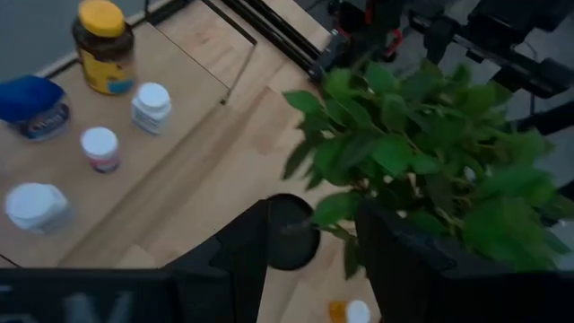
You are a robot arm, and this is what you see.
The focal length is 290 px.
[request] how far away is the plant from the gripper's fingertips in x, y and z? use inches and camera axes x right, y down, z forward, measuring from the fingertips.
[reply] (5.1, -0.8, 4.6)
